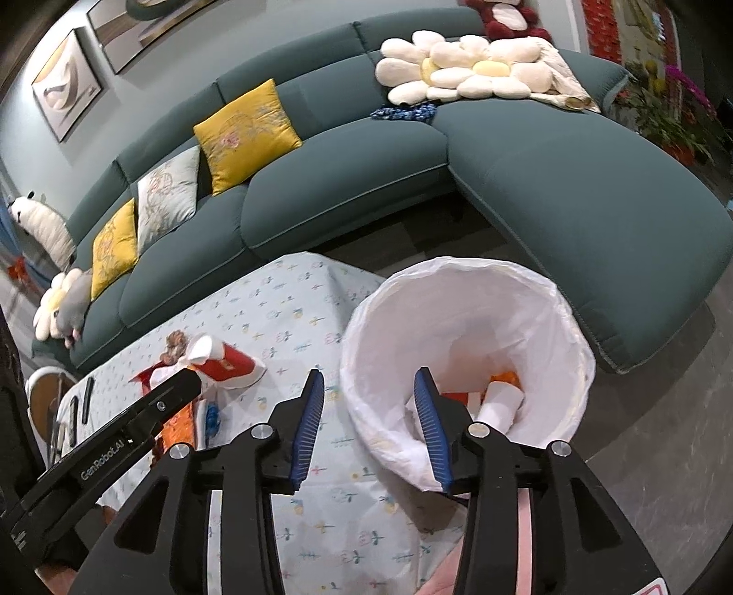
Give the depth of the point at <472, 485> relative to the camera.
about 6.6cm
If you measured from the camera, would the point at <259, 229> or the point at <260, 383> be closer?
the point at <260, 383>
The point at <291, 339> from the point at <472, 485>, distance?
about 32.9cm
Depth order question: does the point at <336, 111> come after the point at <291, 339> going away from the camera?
yes
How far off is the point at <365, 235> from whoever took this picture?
about 114.6cm
